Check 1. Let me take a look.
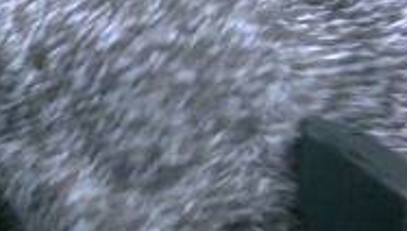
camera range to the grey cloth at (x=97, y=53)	9 cm
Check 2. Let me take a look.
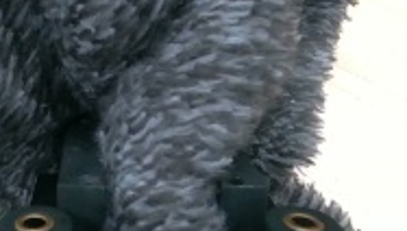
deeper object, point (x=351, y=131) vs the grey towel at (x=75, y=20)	point (x=351, y=131)
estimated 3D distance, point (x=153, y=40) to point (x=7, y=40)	3 cm
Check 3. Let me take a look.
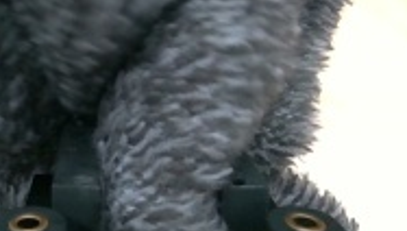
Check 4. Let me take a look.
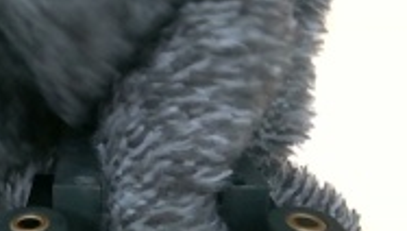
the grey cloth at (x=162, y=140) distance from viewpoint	8 cm
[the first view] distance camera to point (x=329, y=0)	11 cm
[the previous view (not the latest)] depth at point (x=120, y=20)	8 cm
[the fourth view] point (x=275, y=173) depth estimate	10 cm
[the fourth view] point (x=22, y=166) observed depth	9 cm
